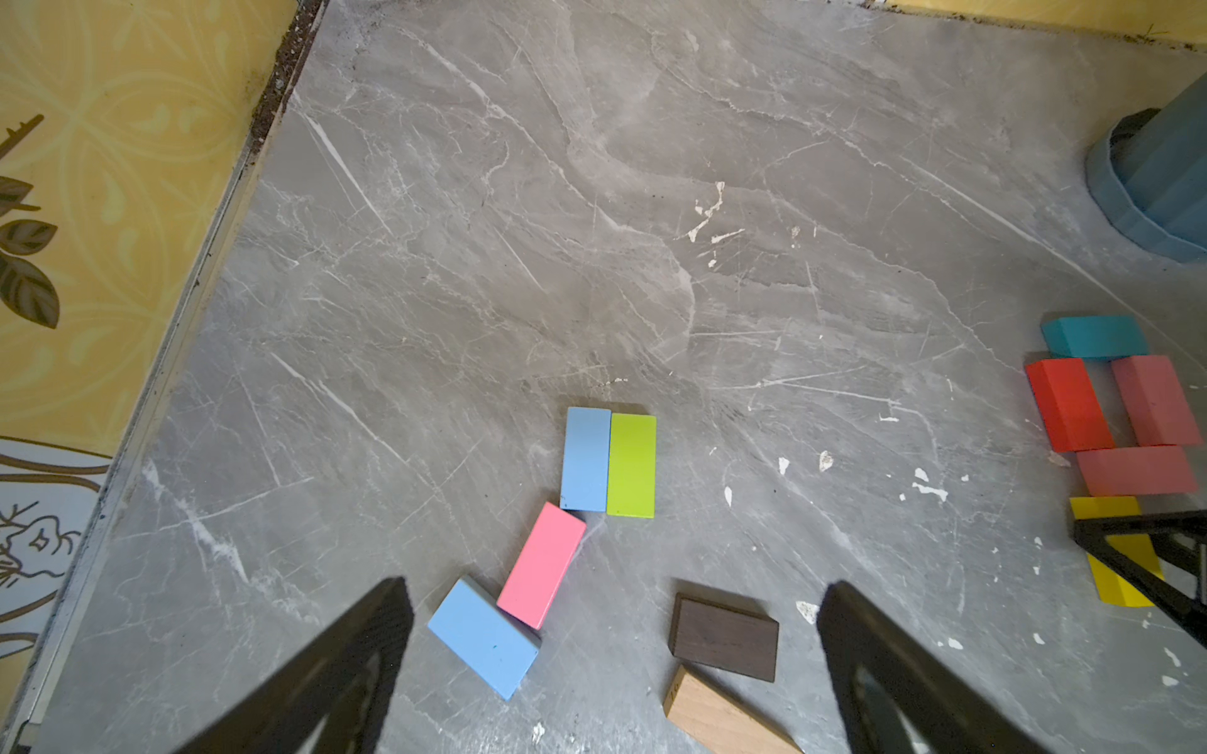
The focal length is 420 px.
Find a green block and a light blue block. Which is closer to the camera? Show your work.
Green block: at (634, 430), depth ≈ 27.5 cm
Light blue block: at (484, 634), depth ≈ 23.9 cm
Comparison: 23.9 < 27.5
Closer to the camera: light blue block
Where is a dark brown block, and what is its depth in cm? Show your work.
Pixel: (718, 637)
Endpoints: (672, 624), (777, 650)
Size in the image = √((777 - 672)² + (650 - 624)²) = 108 px
Real size ≈ 6.1 cm
Depth = focal length · real size / size in the image = 420 · 6.1 / 108 = 23.7 cm
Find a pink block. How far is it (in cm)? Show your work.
Pixel: (555, 538)
Endpoints: (519, 555), (564, 575)
Size in the image = √((564 - 519)² + (575 - 555)²) = 49 px
Real size ≈ 2.9 cm
Depth = focal length · real size / size in the image = 420 · 2.9 / 49 = 24.9 cm
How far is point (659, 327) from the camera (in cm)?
31.3
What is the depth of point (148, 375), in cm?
31.9
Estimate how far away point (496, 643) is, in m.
0.24
